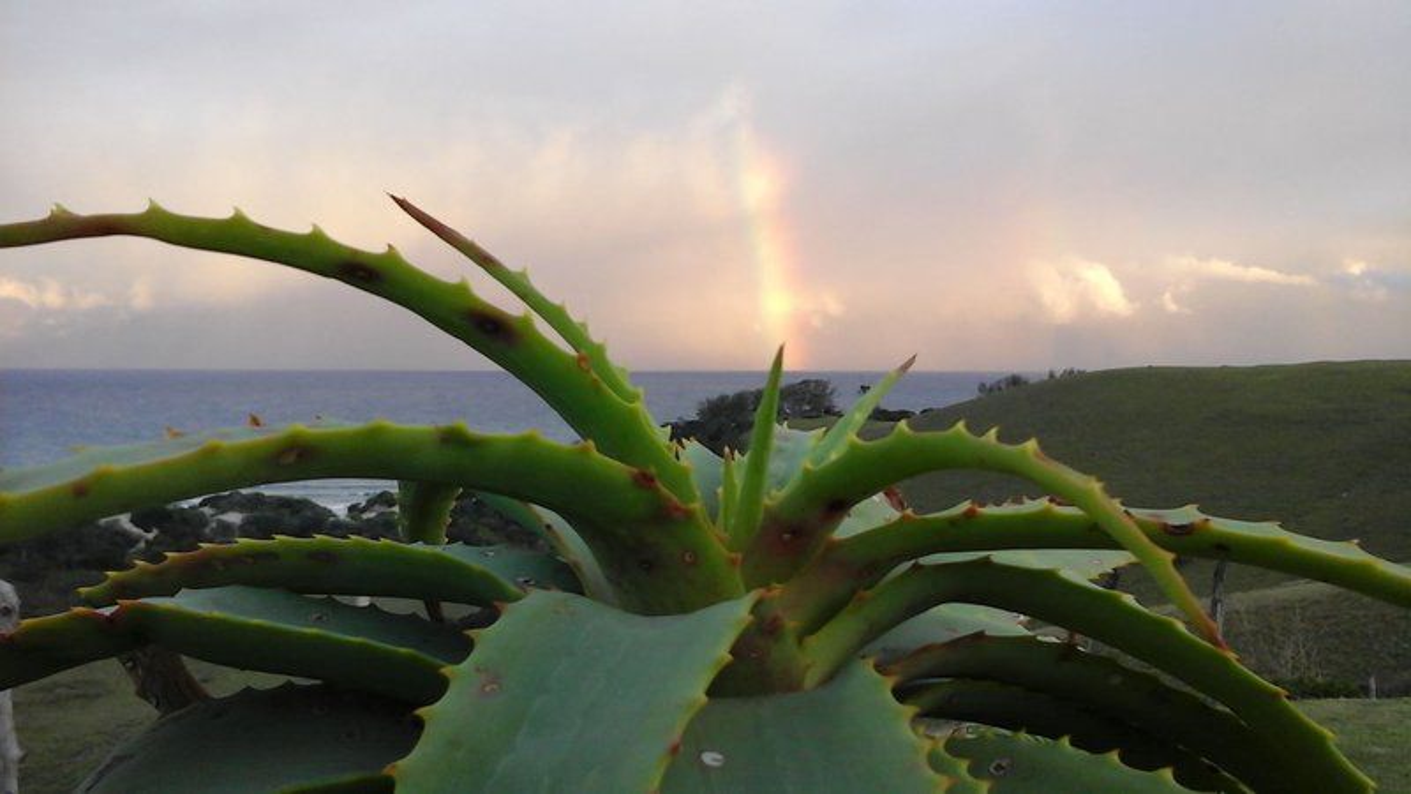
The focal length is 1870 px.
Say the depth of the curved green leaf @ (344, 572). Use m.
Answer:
It's about 1.21 metres away.
